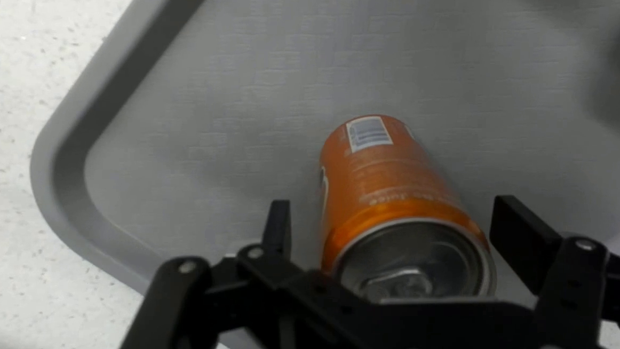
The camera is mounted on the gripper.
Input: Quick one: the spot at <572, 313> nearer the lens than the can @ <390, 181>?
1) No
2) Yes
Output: 2)
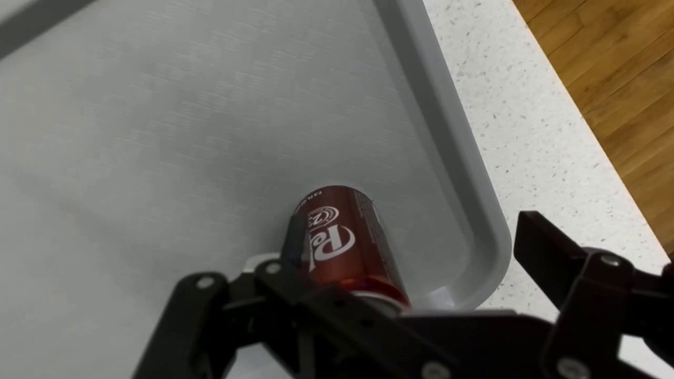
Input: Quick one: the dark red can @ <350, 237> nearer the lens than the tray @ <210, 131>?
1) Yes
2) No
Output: 1)
